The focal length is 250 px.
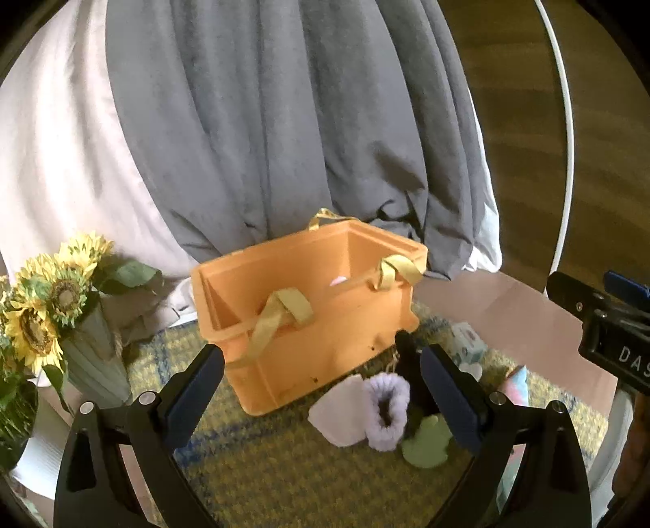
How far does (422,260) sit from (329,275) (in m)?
0.191

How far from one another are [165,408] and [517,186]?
2.033ft

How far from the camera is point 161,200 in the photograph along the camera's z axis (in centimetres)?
37.9

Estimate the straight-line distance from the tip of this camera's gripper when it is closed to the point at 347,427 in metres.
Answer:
0.173

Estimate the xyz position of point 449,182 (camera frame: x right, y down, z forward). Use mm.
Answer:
(246, -180, 412)

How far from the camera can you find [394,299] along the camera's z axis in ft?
1.075

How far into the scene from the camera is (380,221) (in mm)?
569

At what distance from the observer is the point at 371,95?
13.94 inches

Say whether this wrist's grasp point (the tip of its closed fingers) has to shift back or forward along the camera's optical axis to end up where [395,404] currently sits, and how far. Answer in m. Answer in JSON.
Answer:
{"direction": "forward", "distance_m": 0.084}

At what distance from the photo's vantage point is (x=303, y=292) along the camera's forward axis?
443 millimetres

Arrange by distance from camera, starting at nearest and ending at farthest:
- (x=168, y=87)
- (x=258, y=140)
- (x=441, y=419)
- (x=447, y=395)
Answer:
(x=447, y=395) → (x=441, y=419) → (x=168, y=87) → (x=258, y=140)

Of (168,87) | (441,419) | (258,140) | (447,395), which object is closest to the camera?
(447,395)

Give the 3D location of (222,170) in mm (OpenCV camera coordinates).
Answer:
(-165, -177, 368)

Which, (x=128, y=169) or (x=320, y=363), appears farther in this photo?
(x=128, y=169)

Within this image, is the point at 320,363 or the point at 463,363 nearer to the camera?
the point at 463,363

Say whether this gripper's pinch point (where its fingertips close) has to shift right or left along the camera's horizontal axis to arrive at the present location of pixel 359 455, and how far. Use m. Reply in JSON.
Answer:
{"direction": "right", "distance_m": 0.041}

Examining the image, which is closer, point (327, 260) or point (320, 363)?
point (320, 363)

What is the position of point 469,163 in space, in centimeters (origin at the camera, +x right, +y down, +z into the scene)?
(29.0, -22.1, 39.4)

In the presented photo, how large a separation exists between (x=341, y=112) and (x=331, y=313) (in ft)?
1.231

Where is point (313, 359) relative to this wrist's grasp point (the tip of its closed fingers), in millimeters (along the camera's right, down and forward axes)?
(-9, 66, 161)

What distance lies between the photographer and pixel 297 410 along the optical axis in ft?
0.912

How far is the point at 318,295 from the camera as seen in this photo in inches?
9.65

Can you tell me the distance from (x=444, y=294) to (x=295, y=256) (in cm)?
30.1

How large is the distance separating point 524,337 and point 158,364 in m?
0.615

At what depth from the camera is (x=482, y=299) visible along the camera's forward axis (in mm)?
423

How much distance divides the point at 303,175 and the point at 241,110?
6.48 inches

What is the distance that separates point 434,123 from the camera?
1.193ft
